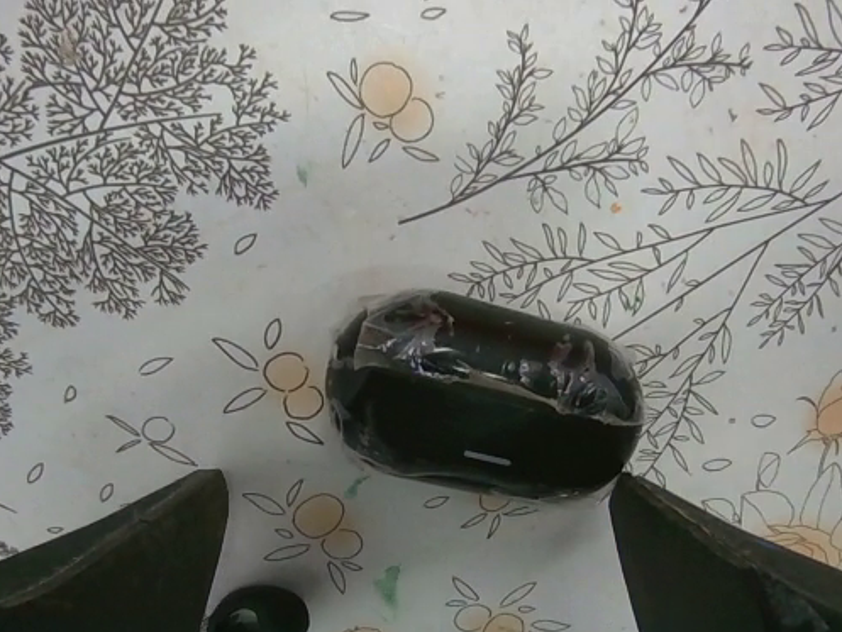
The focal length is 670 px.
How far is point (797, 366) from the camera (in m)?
0.160
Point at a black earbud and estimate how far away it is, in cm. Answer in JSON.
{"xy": [260, 619], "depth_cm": 15.9}
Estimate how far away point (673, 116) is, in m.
0.136
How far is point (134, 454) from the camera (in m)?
0.149
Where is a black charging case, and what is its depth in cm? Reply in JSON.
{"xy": [451, 390], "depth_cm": 12.5}
